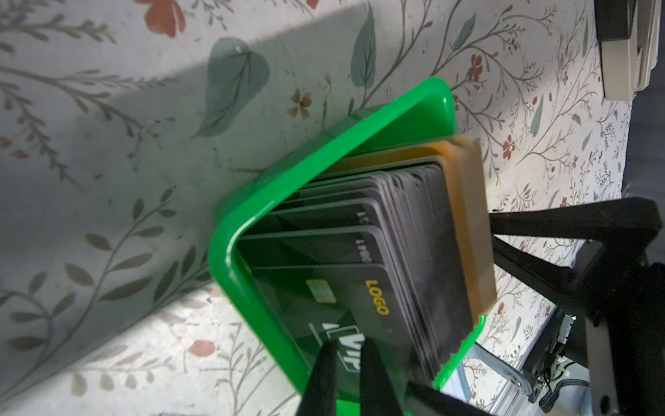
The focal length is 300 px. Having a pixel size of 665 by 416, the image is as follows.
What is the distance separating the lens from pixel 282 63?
0.108 meters

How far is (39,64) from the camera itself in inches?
2.93

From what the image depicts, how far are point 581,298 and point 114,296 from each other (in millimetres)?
205

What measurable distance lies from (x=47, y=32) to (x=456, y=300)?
15.1 centimetres

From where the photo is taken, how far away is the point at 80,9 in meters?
0.076

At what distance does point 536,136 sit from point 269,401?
0.884 ft

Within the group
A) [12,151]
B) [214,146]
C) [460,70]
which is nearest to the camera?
[12,151]

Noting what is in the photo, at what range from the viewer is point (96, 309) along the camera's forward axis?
94 mm

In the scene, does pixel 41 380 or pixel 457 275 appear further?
pixel 457 275

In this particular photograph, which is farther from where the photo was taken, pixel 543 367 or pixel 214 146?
pixel 543 367

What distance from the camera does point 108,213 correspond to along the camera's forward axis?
0.090 meters

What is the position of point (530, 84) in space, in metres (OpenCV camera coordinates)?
(0.156, -0.091, 0.221)

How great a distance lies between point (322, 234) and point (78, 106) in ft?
0.238

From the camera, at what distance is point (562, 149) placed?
0.944 feet

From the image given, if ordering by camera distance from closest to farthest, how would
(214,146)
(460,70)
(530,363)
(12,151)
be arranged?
(12,151) < (214,146) < (460,70) < (530,363)

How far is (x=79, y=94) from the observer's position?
0.262 ft

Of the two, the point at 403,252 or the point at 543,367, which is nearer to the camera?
the point at 403,252

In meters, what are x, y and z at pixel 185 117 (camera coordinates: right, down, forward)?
(-0.046, -0.027, 0.095)

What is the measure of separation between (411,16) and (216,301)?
0.146 m

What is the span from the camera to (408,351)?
0.111m

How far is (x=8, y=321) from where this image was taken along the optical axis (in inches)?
3.29

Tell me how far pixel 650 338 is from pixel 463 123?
0.127 meters

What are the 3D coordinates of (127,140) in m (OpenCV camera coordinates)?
(-0.059, -0.018, 0.088)
